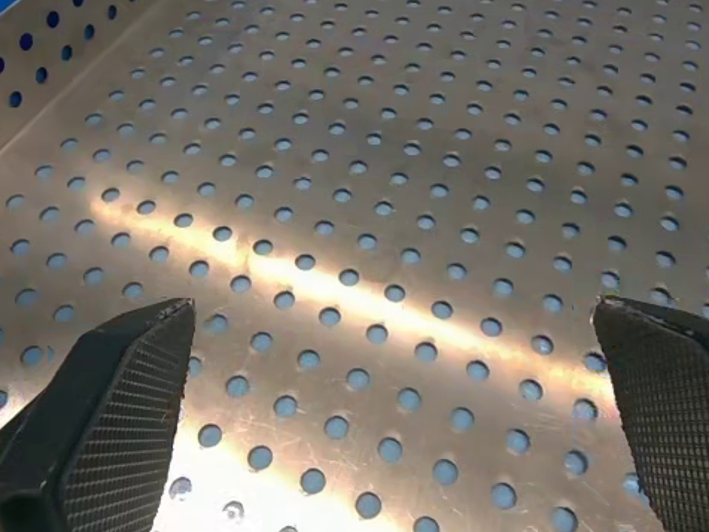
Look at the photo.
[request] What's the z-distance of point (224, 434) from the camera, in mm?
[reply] I'd say 170 millimeters.
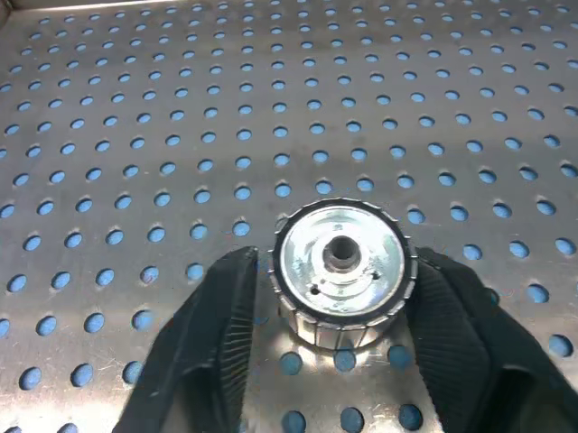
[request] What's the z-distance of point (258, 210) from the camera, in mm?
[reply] I'd say 136 millimeters.
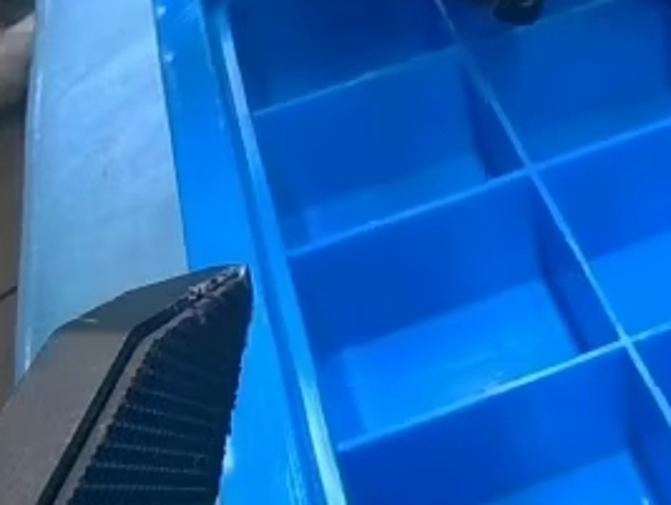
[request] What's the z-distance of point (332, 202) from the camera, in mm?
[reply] I'd say 263 millimeters.
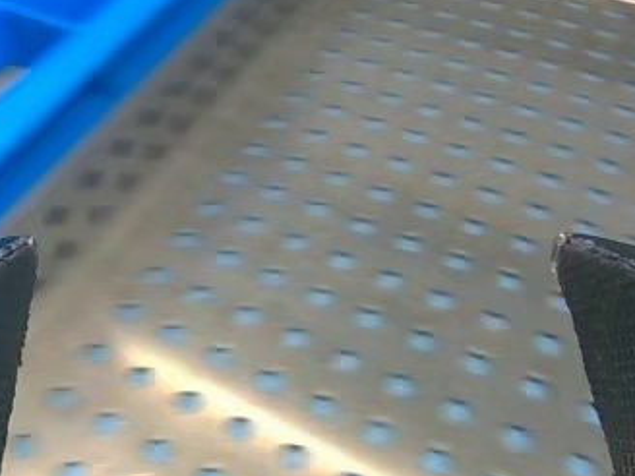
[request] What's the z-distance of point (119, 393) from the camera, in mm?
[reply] I'd say 212 millimeters.
